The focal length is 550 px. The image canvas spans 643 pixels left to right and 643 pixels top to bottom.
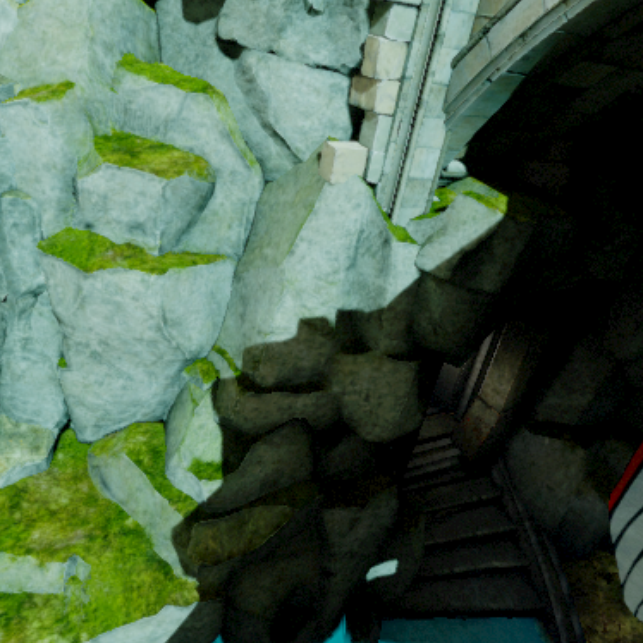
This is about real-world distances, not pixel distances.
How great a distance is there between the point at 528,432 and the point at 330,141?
8.11m

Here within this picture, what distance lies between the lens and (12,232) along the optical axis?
24.3ft

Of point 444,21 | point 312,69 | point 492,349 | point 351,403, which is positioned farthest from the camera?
point 492,349

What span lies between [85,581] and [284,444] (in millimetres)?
3156

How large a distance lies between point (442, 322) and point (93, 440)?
5.92 m

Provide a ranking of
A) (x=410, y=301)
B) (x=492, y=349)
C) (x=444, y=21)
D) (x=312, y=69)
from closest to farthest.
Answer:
(x=444, y=21) → (x=312, y=69) → (x=410, y=301) → (x=492, y=349)

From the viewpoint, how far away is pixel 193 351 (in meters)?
8.09

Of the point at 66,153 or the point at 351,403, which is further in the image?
the point at 351,403

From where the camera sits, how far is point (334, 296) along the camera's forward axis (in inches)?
304

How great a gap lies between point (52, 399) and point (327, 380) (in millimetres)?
4323

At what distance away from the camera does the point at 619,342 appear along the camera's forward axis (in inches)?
407

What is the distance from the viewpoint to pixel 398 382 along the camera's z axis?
8.14 m

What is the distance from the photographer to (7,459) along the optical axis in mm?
8020

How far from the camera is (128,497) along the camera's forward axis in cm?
821

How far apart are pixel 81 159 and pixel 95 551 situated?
5.38 m

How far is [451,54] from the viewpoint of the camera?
6.42 meters

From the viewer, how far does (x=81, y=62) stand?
284 inches

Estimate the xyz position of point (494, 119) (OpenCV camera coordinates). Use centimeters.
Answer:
(232, -274, 734)

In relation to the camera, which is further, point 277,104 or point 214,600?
point 214,600

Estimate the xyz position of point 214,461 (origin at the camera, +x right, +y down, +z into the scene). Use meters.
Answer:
(-1.57, 2.00, 8.02)

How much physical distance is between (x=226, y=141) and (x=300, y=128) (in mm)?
1121

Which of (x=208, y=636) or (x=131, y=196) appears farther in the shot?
(x=208, y=636)

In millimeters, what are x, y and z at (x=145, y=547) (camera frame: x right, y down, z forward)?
(-2512, 3180, 7911)
